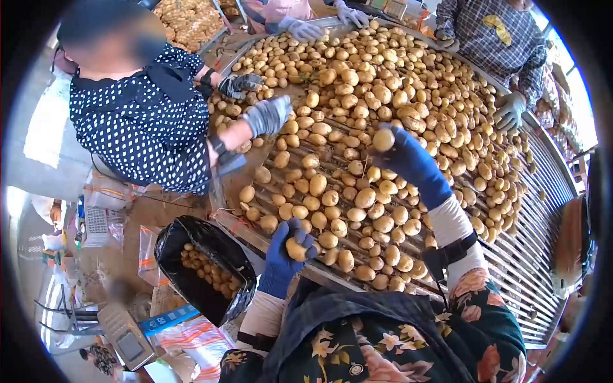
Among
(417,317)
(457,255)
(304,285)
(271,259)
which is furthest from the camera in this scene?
(304,285)

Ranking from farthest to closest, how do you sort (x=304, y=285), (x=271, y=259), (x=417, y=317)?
(x=304, y=285) → (x=271, y=259) → (x=417, y=317)

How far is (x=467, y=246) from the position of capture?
0.246 meters

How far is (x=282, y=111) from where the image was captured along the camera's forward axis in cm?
41.4

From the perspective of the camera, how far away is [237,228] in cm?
45.6

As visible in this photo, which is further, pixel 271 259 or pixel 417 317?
pixel 271 259

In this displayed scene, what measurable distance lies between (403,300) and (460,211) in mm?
183

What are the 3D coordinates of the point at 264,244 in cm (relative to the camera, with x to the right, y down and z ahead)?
(-9.1, 11.1, 43.9)

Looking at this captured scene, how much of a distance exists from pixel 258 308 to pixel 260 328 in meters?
0.041

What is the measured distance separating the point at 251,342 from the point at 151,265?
37.99 inches

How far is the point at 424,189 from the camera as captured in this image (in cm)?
31.3

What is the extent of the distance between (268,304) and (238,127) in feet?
1.229

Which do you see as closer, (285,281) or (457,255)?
(457,255)

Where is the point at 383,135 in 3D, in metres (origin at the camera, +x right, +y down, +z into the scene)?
(0.147, -0.114, 0.330)

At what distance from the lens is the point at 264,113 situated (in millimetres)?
401

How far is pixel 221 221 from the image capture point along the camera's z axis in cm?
47.2

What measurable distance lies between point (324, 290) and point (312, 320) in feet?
0.809

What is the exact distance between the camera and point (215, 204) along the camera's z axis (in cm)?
48.3

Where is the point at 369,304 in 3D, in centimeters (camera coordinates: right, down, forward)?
(9.6, 15.7, 24.2)

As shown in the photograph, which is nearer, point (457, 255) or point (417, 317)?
point (417, 317)

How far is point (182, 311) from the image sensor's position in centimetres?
65.0

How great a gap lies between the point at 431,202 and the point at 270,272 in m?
0.343

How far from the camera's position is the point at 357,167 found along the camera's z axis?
454 millimetres
